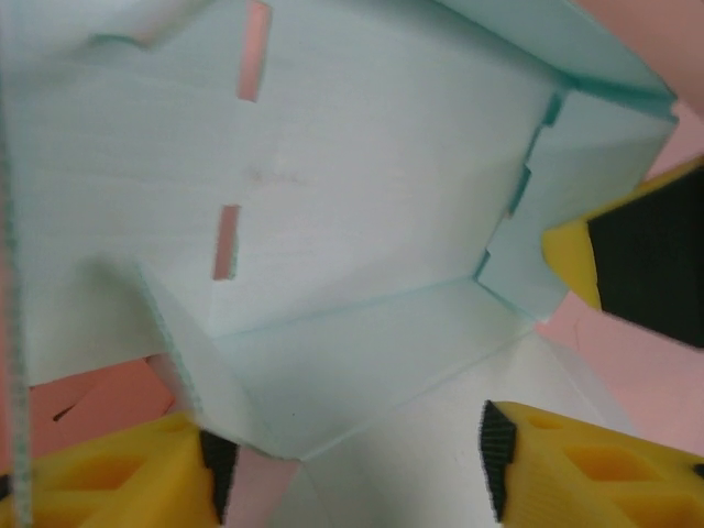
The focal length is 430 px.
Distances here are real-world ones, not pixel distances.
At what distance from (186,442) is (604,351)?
32.2 centimetres

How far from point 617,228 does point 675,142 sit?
473 millimetres

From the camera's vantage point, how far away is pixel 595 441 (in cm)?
7.1

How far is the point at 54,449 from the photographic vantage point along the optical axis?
0.193 meters

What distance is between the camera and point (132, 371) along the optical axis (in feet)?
0.710

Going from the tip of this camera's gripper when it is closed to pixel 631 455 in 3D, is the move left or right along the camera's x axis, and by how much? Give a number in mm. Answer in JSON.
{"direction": "right", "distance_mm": 42}

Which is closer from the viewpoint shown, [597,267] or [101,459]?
[101,459]

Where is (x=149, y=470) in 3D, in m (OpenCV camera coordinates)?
(-0.031, 0.031, 0.064)

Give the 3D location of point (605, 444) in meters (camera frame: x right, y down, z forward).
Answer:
(0.041, 0.030, 0.070)

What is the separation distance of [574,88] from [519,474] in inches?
6.38

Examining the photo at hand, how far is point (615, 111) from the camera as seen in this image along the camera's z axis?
165 mm

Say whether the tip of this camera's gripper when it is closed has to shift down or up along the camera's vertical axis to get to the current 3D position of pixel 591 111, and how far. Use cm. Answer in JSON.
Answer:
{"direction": "up", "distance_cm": 9.5}

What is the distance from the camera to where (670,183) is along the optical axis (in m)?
0.130

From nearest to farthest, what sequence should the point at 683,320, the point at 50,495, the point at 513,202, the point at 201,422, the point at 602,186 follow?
the point at 50,495 < the point at 201,422 < the point at 683,320 < the point at 602,186 < the point at 513,202

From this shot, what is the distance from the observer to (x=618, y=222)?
14.4 centimetres

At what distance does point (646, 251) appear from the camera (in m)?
0.141

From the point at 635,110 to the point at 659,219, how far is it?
5.2 centimetres

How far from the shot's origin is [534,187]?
0.191 m

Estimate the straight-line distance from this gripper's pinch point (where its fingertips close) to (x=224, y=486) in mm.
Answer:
30

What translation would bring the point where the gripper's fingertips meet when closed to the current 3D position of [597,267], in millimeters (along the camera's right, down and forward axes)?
(87, -33, 62)

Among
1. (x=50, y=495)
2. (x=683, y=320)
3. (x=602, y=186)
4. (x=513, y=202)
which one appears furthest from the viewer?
(x=513, y=202)

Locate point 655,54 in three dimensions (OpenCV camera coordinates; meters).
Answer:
(0.418, -0.289, 0.592)

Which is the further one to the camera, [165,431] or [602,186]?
[602,186]

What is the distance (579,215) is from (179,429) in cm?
17.1

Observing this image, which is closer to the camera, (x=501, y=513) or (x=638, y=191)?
(x=501, y=513)

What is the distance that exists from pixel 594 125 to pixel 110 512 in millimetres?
193

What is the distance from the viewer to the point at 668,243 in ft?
0.444
